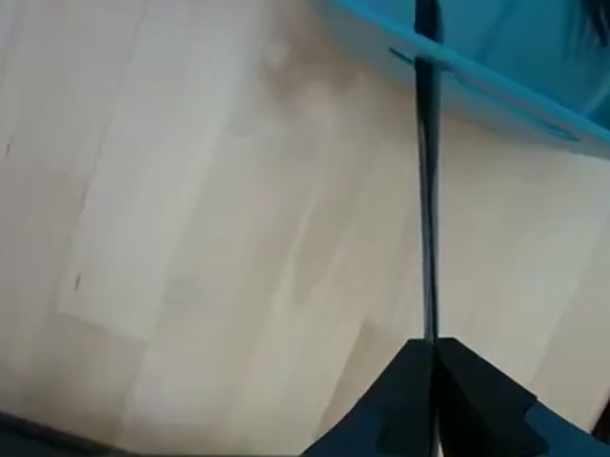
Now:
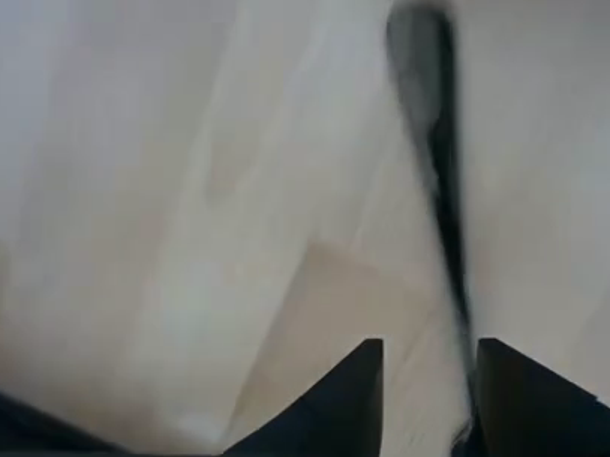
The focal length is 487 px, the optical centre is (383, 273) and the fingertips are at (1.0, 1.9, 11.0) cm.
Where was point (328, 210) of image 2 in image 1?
[374, 303]
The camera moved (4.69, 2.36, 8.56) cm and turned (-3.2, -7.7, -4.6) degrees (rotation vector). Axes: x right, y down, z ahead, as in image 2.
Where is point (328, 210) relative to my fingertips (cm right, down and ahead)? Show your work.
Same point in image 1: (374, 303)
Lens distortion: small
Without the rotation = (374, 303) rotated by (3.2, 7.7, 4.6) degrees = (438, 278)
Shift in x = 438 - 328 = 110 px
Pixels from centre = 438 - 383 = 55 px
Depth = (focal length · move right - pixels from centre · move ahead) / shift = (487 · 4.69 - 55 · 8.56) / 110 = (2284.03 - 470.8) / 110 = 1813.23 / 110 = 16.5 cm
Right of the camera = (x - centre x) · depth / focal length = (328 - 383) · 16.5 / 487 = -1.9 cm
Down from the camera = (y - centre y) · depth / focal length = (210 - 273) · 16.5 / 487 = -2.1 cm
From the fingertips = (right, down, depth) - fingertips = (-1.9, -2.1, 16.5) - (1.0, 1.9, 11.0) = (-2.9, -4.0, 5.5) cm
Between the fingers? no
